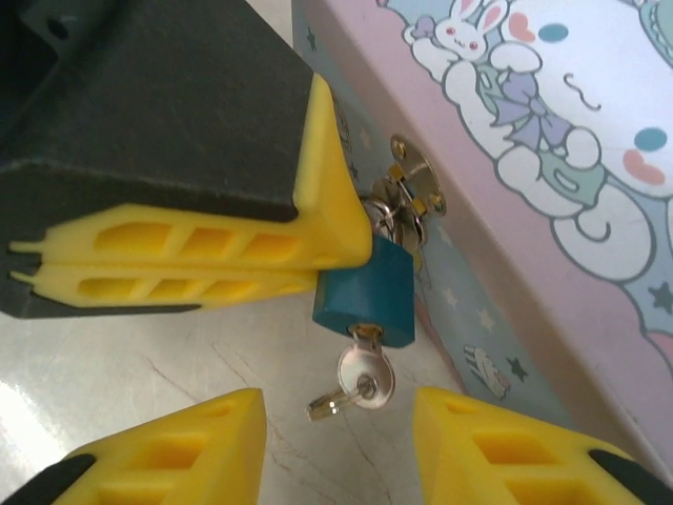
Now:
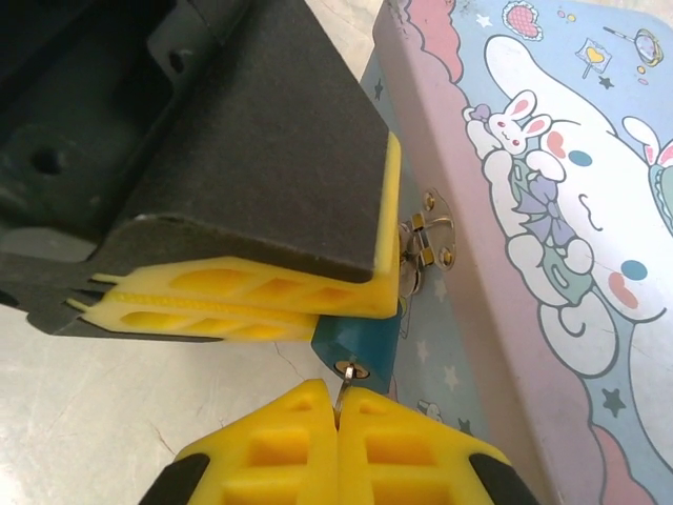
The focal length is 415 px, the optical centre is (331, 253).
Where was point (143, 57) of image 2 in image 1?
moved
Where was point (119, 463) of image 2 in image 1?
[116, 395]
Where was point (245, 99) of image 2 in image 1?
moved
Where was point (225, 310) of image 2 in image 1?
moved
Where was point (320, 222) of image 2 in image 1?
moved
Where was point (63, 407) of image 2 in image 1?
[55, 350]
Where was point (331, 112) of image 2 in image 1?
moved
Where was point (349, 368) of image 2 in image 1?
moved
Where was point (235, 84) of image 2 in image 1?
moved
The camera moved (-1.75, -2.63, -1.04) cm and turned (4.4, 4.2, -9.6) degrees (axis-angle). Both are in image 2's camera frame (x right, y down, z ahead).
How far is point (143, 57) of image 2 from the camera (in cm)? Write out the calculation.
Same point in image 1: it moved, so can't triangulate
Depth: about 5.1 cm
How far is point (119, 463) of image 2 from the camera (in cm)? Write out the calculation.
Same point in image 1: (116, 395)
Lens distortion: small
Corrected for the turn = (116, 395) rotated by (-4.4, -4.2, 9.6) degrees = (44, 395)
Disparity in x = 44 - 119 = -75 px
Pixels from centre = 44 - 331 = -287 px
Depth = (focal length * move right - pixels from centre * move ahead) / disparity = (415 * (-1.75) - (-287) * (-1.04)) / (-75) = (-726.25 - 298.48) / (-75) = -1024.73 / (-75) = 13.7 cm
